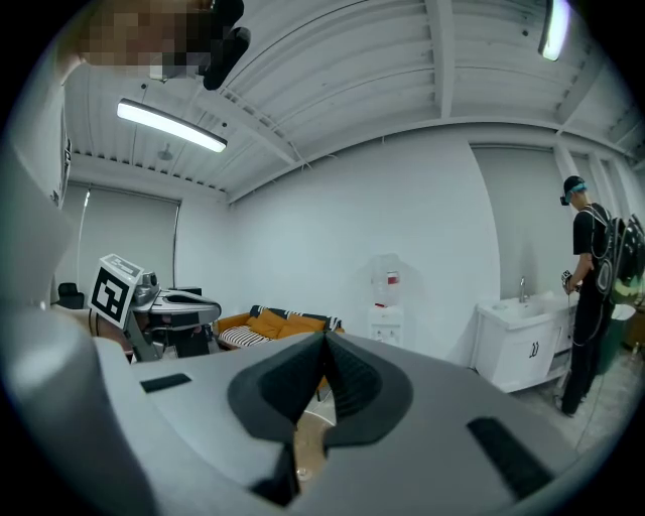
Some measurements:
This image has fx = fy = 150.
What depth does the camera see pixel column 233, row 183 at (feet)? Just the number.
8.8
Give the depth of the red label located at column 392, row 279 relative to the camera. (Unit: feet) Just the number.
4.1
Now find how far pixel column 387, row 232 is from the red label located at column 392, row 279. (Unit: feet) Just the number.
1.8
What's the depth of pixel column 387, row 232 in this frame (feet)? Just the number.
5.1
